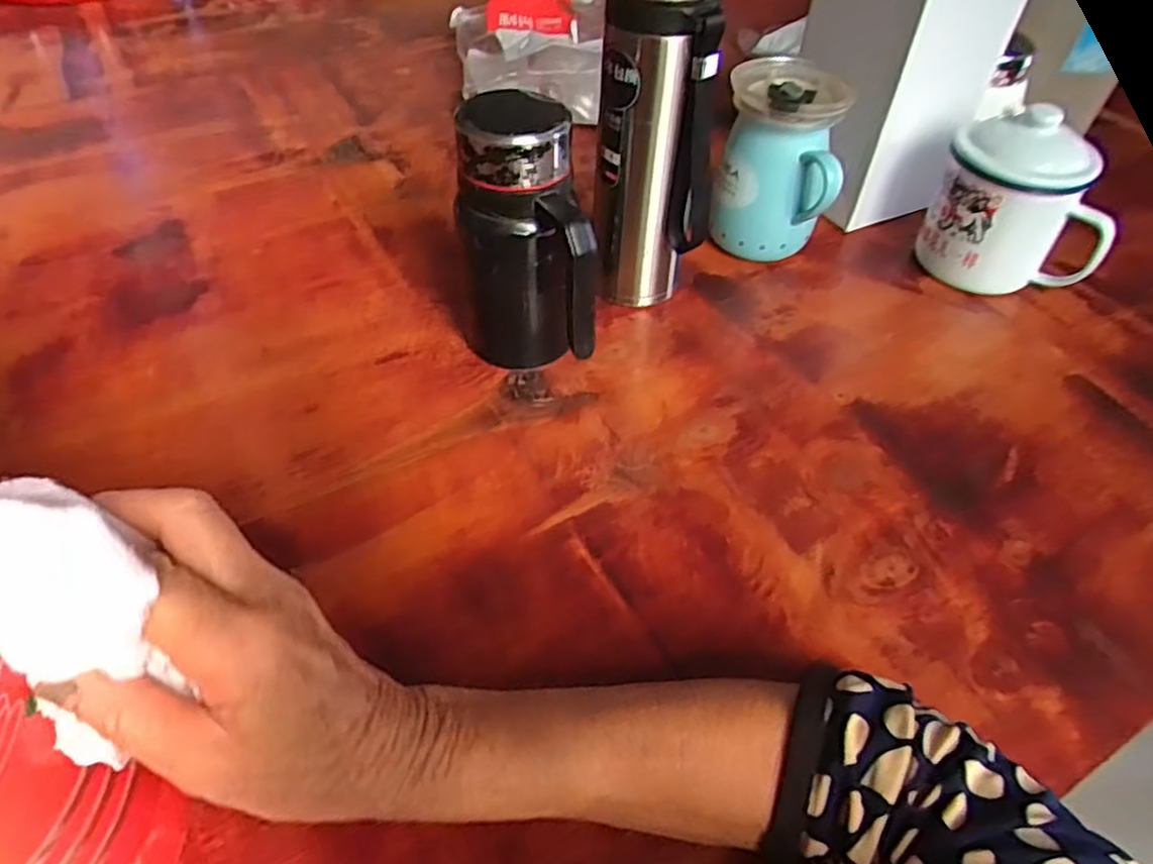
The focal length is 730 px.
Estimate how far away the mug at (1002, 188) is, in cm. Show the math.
Edges: (917, 233), (1116, 233)
Physical size ≈ 14.6 cm
Apparent size = 1116 − 917 = 199 px
Distance from the camera = focal length × physical size ÷ apparent size = 730 × 14.6 ÷ 199 = 53.6 cm
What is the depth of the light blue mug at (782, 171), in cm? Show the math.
Edges: (798, 57), (767, 262)
Physical size ≈ 15.6 cm
Apparent size = √((798 − 767)² + (262 − 57)²) = 207 px
Distance from the camera = focal length × physical size ÷ apparent size = 730 × 15.6 ÷ 207 = 55.0 cm
